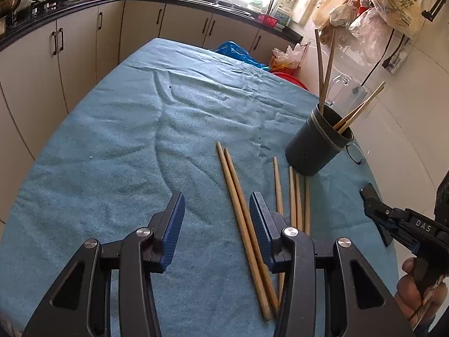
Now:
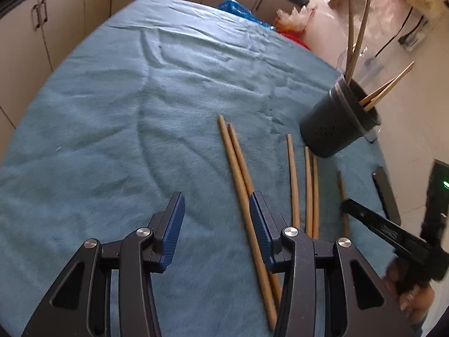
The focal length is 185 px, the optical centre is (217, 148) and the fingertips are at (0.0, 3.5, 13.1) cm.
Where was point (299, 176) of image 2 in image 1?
[283, 189]
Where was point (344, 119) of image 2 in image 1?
[321, 141]
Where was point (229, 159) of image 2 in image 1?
[224, 174]
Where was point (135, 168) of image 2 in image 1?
[152, 175]
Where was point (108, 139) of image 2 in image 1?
[131, 154]
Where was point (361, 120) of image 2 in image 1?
[336, 141]
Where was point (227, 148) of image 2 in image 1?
[223, 166]
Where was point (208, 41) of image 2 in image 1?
[209, 83]
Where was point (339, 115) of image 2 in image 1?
[317, 139]
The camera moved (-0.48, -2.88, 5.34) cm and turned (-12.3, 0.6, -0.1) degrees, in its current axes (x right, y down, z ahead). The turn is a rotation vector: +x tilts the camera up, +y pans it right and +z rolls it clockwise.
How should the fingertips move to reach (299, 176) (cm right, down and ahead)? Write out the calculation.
Match in image 1: (283, 189)
Lens distortion: small
Corrected for the turn = (283, 189) rotated by (12.3, -0.6, 0.1) degrees = (279, 149)
Parallax in y = 149 - 176 = -27 px
Pixels from centre = 149 - 148 = 1 px
Depth = (focal length * move down - pixels from centre * move ahead) / parallax = (185 * (-2.88) - 1 * 5.34) / (-27) = (-532.8 - 5.34) / (-27) = -538.14 / (-27) = 19.9 cm
Right of the camera: about 9.5 cm
Down from the camera: about 3.2 cm
Offset = (right, down, depth) - fingertips = (9.5, 3.2, 19.9) - (0.0, 3.5, 13.1) = (9.5, -0.3, 6.8) cm
Would closing now pinch that exact spot? no
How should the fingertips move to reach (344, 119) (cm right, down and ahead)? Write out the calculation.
Match in image 1: (321, 141)
Lens distortion: too large to triangulate
Estimated depth: about 18.1 cm
Right of the camera: about 15.1 cm
Down from the camera: about -3.6 cm
Offset = (right, down, depth) - fingertips = (15.1, -3.6, 18.1) - (0.0, 3.5, 13.1) = (15.1, -7.1, 5.0) cm
Would closing now pinch that exact spot? no
